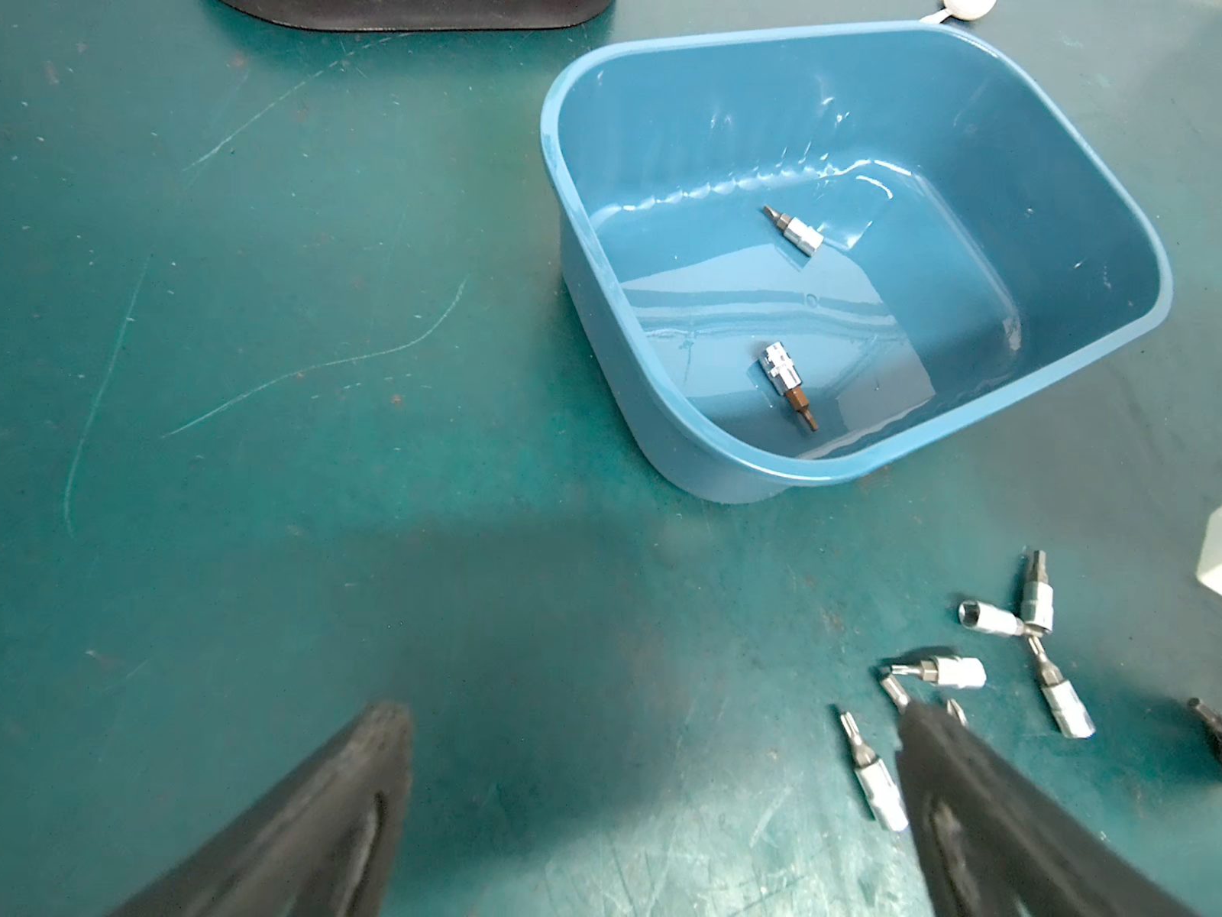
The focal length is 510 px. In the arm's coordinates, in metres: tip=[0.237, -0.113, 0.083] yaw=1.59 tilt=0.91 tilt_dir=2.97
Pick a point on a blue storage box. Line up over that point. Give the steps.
Blue storage box: pixel (987, 272)
Where the gripper would land: (601, 719)
Offset right in the picture ≈ 0.195 m
Offset up in the picture ≈ 0.194 m
Picture right, in the arm's axes = (cos(yaw), sin(yaw)) = (cos(1.59), sin(1.59)) = (-0.019, 1.000)
Picture up, in the arm's axes = (-sin(yaw), cos(yaw)) = (-1.000, -0.019)
Move = offset right × picture right + offset up × picture up = 0.195 × (-0.019, 1.000) + 0.194 × (-1.000, -0.019) = (-0.198, 0.191) m
Target = tip + move = (0.237, -0.113) + (-0.198, 0.191) = (0.039, 0.078) m
Length of the move = √((-0.198)² + 0.191²) = 0.275 m
Lined up already (within 0.02 m)? 0.275 ≥ 0.02, so no
